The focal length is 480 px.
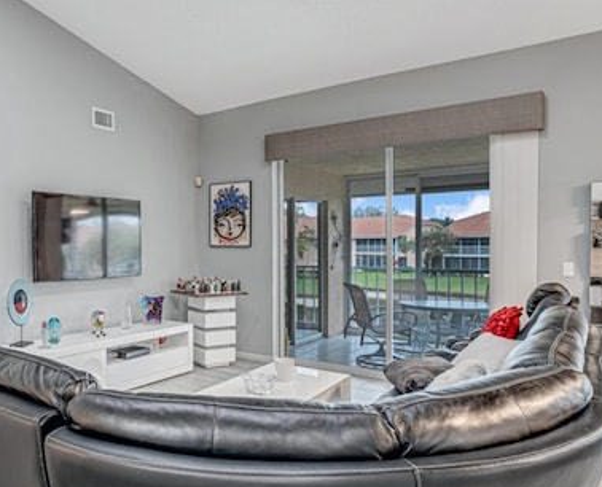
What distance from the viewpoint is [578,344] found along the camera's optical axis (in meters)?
1.72

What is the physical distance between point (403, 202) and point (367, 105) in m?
1.00

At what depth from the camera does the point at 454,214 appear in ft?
14.3

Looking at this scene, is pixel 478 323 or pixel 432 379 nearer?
pixel 432 379

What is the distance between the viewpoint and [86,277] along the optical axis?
14.0ft

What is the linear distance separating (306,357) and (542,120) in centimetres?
312

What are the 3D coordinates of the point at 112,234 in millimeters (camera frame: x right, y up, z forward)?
(-1846, 80, 4508)

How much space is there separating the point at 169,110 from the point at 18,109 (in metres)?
1.75

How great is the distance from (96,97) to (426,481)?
4644mm

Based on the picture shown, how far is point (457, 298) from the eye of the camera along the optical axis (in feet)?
14.3

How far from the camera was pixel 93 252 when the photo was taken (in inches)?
171

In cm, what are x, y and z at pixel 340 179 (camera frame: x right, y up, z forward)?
(38, 65, 497)

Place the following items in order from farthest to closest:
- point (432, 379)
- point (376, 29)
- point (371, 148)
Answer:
point (371, 148) > point (376, 29) > point (432, 379)

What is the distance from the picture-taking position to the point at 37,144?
4.03 meters

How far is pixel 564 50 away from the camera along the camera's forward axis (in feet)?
12.6

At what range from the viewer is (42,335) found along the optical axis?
3951mm

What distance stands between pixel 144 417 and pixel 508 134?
3815mm

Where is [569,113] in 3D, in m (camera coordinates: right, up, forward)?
(2.02, 0.98, 3.84)

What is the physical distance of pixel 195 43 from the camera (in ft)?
14.2

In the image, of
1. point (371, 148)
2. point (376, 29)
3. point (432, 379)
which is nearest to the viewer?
point (432, 379)

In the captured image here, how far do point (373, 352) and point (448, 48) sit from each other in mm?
2832

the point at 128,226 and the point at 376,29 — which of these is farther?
the point at 128,226

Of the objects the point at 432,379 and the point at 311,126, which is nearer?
the point at 432,379
